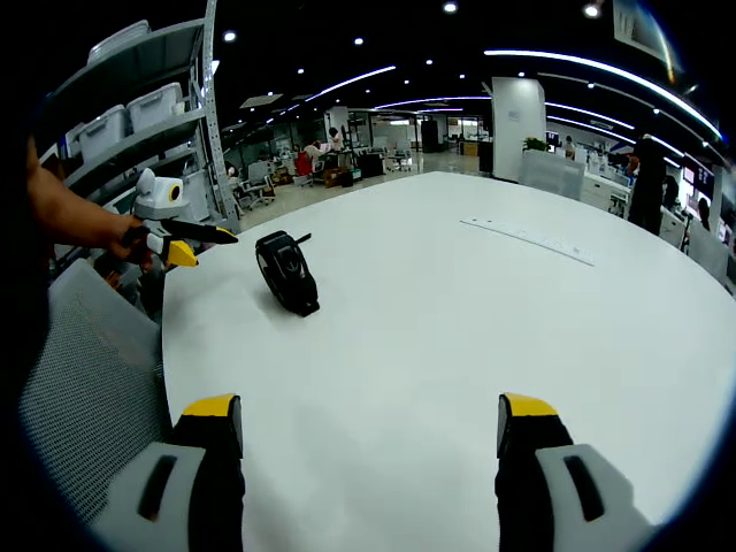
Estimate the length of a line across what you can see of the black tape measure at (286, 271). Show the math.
Actual span: about 9.8 cm
Edge pixels: (281, 231), (291, 311)
Span in the image = sqrt((291 - 281)^2 + (311 - 231)^2) = 81 px
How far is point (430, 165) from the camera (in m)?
5.12
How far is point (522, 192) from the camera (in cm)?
71.5
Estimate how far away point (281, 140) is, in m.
5.29
